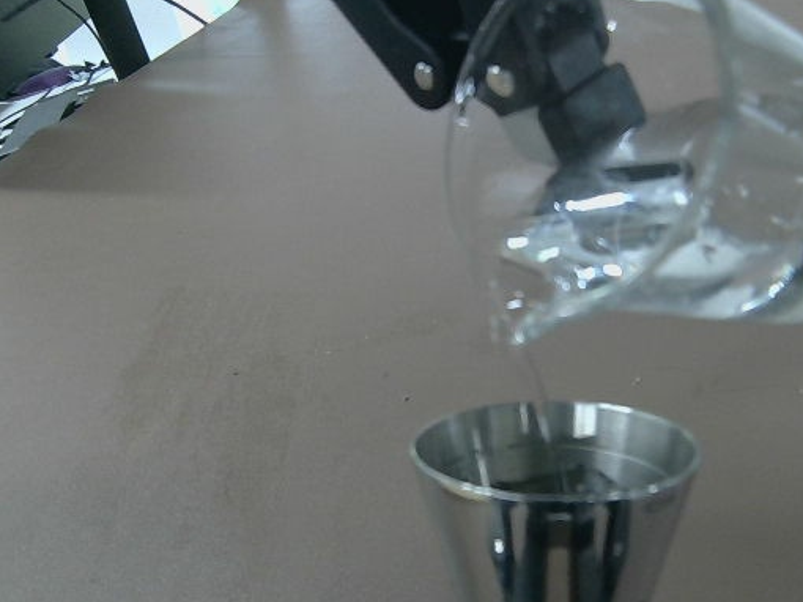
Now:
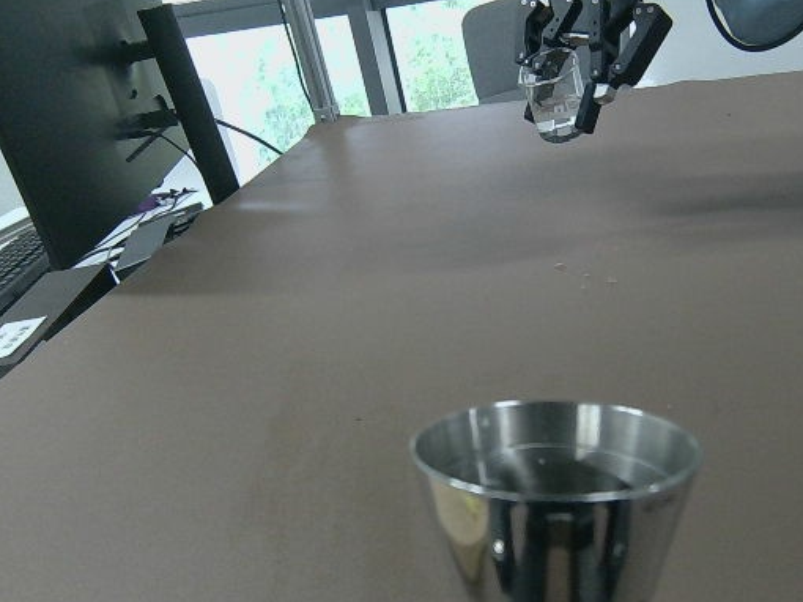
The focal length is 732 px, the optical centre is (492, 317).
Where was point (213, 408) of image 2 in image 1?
[58, 347]
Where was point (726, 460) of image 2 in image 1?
[705, 465]
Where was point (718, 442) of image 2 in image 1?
[696, 436]
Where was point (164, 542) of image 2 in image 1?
out of view
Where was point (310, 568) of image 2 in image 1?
[137, 591]
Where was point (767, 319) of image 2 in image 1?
hidden
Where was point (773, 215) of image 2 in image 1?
hidden
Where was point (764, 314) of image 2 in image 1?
hidden
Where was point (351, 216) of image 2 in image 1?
[275, 104]
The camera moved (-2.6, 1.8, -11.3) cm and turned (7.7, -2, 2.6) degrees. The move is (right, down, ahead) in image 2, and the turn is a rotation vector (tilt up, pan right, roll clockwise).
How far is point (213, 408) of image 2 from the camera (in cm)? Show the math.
Match in image 1: (58, 347)
Lens distortion: small
With the camera's turn undone = (58, 347) rotated by (-7.7, 2, -2.6) degrees = (89, 464)
Shift in x = 89 - 213 = -124 px
Pixels from centre = 89 - 492 = -403 px
Depth = (focal length × move right - pixels from centre × move ahead) / shift = (732 × (-2.6) - (-403) × (-11.3)) / (-124) = (-1903.2 - 4553.9) / (-124) = -6457.1 / (-124) = 52.1 cm
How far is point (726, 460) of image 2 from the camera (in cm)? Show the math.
Match in image 1: (705, 465)
Lens distortion: small
With the camera's turn undone = (705, 465) rotated by (-7.7, 2, -2.6) degrees = (751, 562)
Shift in y = 562 - 460 = 102 px
Pixels from centre = 562 - 317 = 245 px
Depth = (focal length × move down - pixels from centre × move ahead) / shift = (732 × 1.8 - 245 × (-11.3)) / 102 = (1317.6 - (-2768.5)) / 102 = 4086.1 / 102 = 40.1 cm
